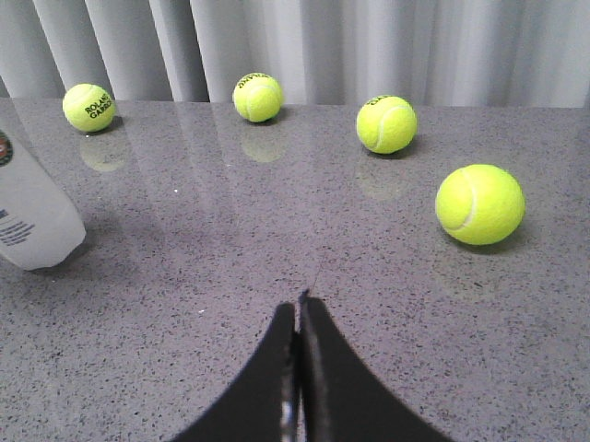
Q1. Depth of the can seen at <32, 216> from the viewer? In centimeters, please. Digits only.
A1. 37.7

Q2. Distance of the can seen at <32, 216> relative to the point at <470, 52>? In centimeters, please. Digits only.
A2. 54.6

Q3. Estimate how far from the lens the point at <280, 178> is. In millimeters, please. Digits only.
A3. 506

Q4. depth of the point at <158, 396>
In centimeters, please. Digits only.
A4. 29.2

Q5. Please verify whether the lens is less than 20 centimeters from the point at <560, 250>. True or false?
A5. False

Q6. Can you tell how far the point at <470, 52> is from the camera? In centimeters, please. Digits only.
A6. 60.3

